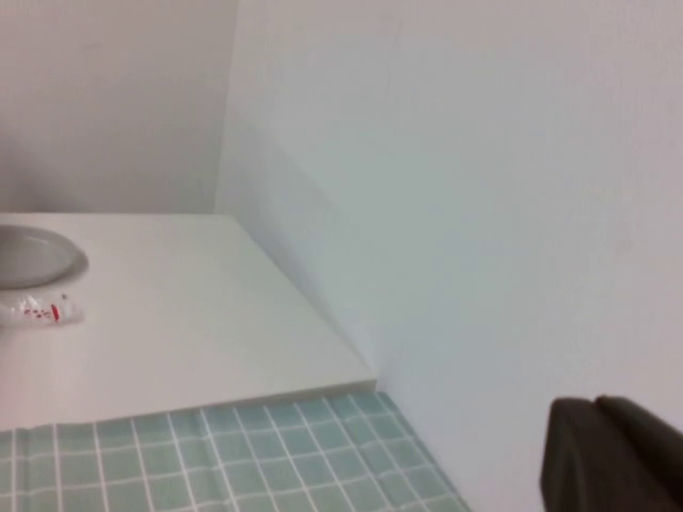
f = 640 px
[request] How much distance separates the camera from the grey dish (inches)?
[reply] Roughly 42.6 inches.
[request] Is the spot at pixel column 591, row 242 more distant from the camera than 30 inches?
[reply] No.
[request] which one is more distant the white ledge at column 161, row 321 or the spot at pixel column 199, row 222
[reply] The spot at pixel column 199, row 222.
